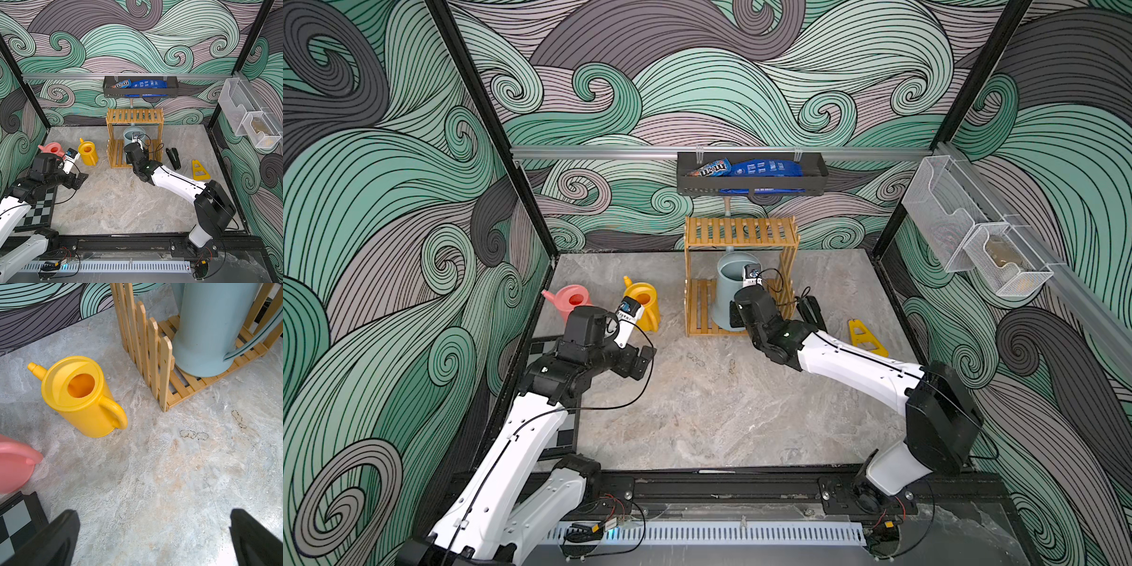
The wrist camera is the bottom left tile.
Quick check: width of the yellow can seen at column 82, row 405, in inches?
approx. 3.2 inches
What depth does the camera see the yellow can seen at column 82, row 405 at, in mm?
approx. 227 millimeters
